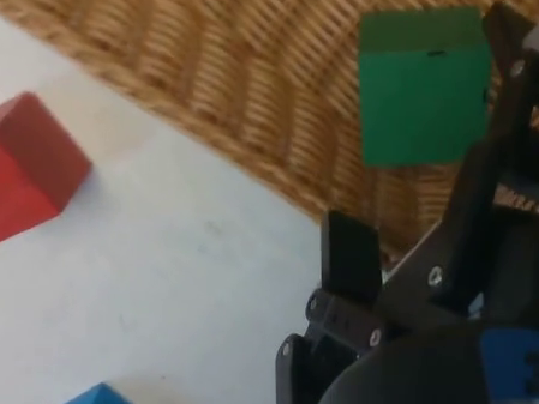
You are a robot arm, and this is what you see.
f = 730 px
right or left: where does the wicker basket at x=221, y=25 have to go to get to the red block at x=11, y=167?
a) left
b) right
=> a) left
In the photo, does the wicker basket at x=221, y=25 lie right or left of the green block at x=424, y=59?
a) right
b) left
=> b) left
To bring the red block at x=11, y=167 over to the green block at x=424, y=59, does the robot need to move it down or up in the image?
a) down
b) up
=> b) up
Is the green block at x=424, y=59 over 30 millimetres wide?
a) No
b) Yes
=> b) Yes
